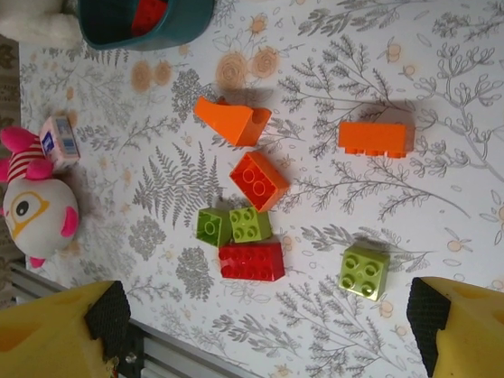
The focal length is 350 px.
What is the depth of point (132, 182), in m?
0.460
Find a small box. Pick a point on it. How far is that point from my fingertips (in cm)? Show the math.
Where the fingertips would meet: at (269, 295), depth ≈ 9.3 cm
Small box: at (56, 136), depth ≈ 51.8 cm
Forward = object depth − fingertip depth = 51.8 − 9.3 = 42.5 cm
Right of the fingertips ≈ -31.0 cm
Down from the fingertips ≈ -7.2 cm
Total distance = √(forward² + right² + down²) = √(42.5² + (-31.0)² + (-7.2)²) = 53.1 cm
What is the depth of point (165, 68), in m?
0.416
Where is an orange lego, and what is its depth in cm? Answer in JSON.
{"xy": [240, 124], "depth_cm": 31.6}
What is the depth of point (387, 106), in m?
0.274
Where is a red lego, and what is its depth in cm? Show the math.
Position in the image: (253, 261)
Edges: (250, 244), (252, 280)
Apparent size = √((252 − 250)² + (280 − 244)²) = 36 px
Physical size ≈ 3.3 cm
Depth = focal length × physical size / apparent size = 350 × 3.3 / 36 = 32.1 cm
